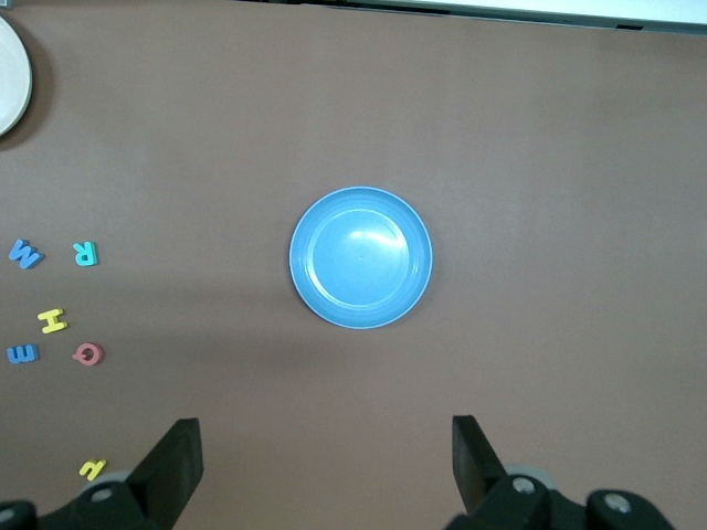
The blue plate at (361,247) is approximately 19.8 cm in width.
The blue plate at (361,247) appears at a camera distance of 61.0 cm.
